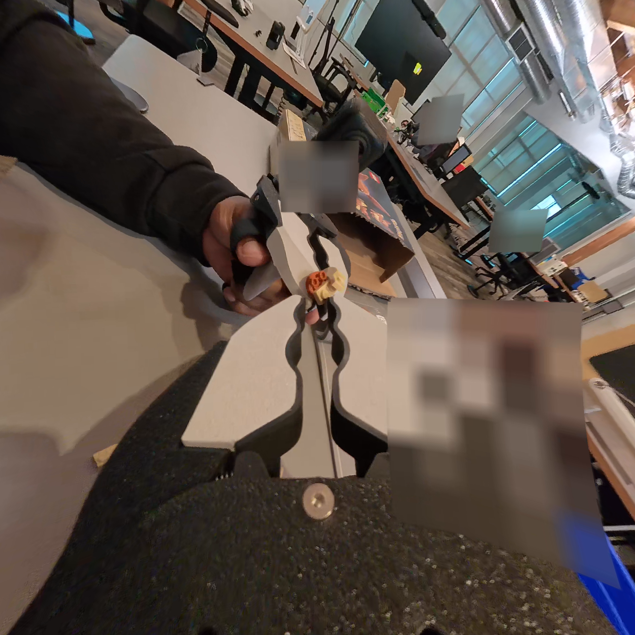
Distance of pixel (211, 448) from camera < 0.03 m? No.
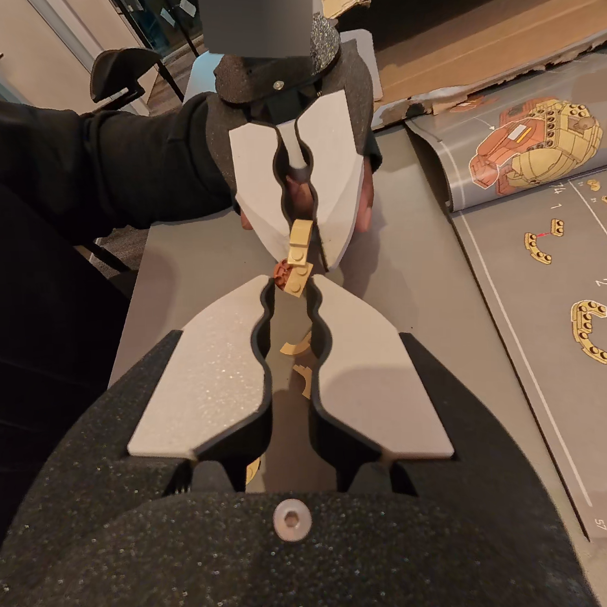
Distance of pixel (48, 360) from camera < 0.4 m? Yes.
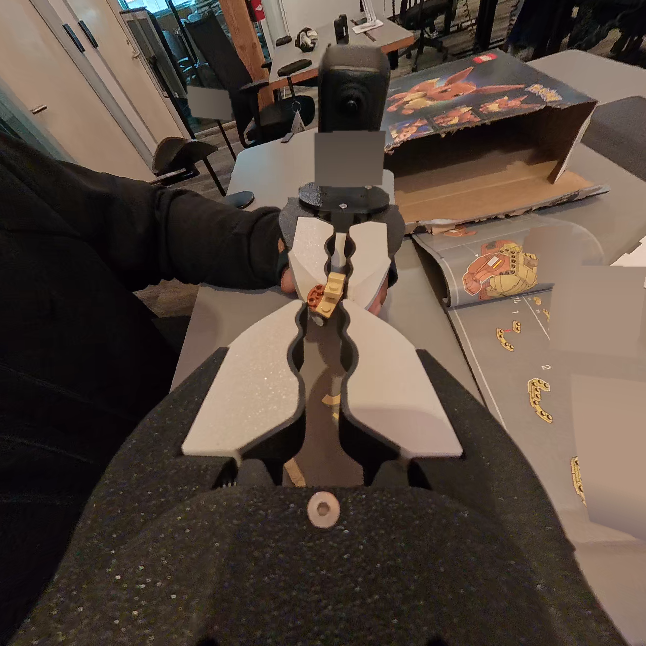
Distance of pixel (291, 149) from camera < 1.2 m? Yes.
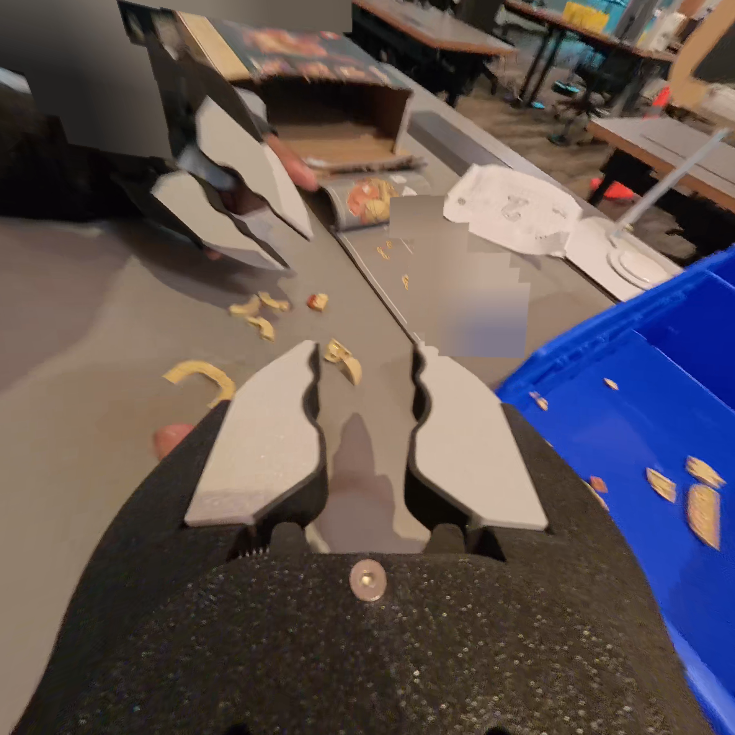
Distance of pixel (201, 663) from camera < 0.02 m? No.
